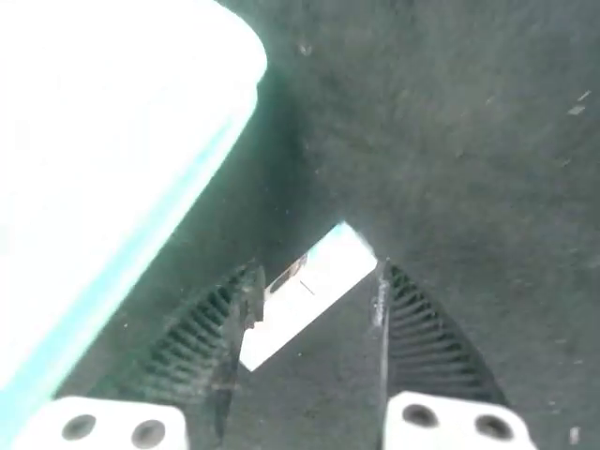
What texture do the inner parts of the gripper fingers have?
They have a row of raised ridges.
Has pixel [311, 337] got more than 270 mm of space between it and the camera? (Y/N)
N
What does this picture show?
A gripper with two dark fingers is positioned over a small white rectangular object on a dark surface, with a large, overexposed pale object at the left.
Which is at less depth: pixel [260, 266] or pixel [538, 426]?
pixel [260, 266]
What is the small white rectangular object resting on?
It is resting on a dark surface.
From the camera, how far is the small flat pale slip at [300, 300]?
156 mm
